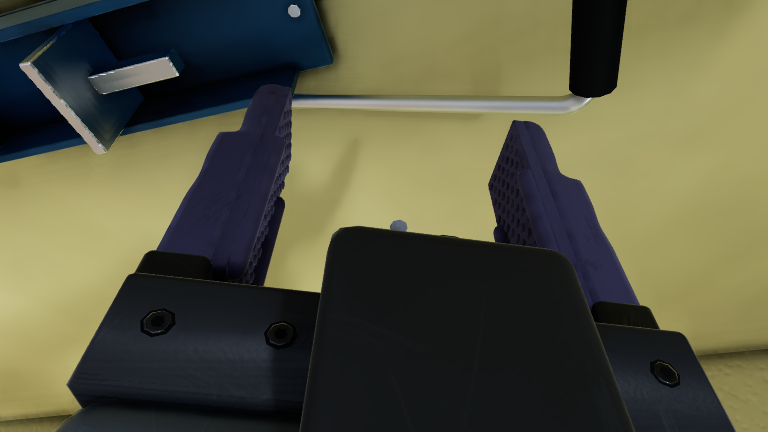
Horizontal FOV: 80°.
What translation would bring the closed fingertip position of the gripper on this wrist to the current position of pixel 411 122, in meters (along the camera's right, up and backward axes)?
(0.021, 0.062, -0.275)

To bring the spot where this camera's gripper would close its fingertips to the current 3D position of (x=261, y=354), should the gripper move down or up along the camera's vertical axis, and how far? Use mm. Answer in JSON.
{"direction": "down", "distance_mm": 46}

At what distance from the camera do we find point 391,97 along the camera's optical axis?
331 mm

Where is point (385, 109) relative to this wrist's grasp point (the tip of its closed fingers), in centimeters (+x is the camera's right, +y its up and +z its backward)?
(-0.3, 5.2, -18.1)

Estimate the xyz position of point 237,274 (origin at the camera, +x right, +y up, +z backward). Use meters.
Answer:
(-0.029, -0.012, -0.091)

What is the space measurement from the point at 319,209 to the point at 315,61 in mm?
186

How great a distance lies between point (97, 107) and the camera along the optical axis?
34.3 centimetres

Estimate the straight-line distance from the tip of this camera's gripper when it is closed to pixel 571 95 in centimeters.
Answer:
16.8

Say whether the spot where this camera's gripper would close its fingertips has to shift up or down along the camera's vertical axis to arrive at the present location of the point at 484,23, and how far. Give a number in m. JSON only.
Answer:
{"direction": "up", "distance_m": 0.126}

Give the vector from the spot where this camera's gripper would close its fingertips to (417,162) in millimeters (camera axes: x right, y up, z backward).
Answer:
(29, 28, -310)

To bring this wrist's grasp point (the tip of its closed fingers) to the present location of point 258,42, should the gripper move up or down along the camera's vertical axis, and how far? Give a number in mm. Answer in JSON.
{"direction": "up", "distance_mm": 112}

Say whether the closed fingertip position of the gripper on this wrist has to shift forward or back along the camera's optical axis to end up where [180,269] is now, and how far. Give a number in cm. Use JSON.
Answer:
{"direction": "back", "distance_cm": 7.2}

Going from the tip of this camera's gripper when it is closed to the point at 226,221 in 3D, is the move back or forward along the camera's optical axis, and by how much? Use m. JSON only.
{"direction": "back", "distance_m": 0.059}

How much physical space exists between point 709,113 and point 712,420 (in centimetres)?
44.7

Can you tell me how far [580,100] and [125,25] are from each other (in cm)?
33.7

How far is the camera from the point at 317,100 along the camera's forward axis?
358 millimetres

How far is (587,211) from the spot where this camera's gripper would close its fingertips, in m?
0.07

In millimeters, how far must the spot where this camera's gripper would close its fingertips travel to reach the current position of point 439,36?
249

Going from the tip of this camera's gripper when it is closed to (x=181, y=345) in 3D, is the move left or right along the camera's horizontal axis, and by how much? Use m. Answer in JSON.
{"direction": "left", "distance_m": 0.033}

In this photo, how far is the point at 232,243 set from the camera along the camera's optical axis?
0.306 feet
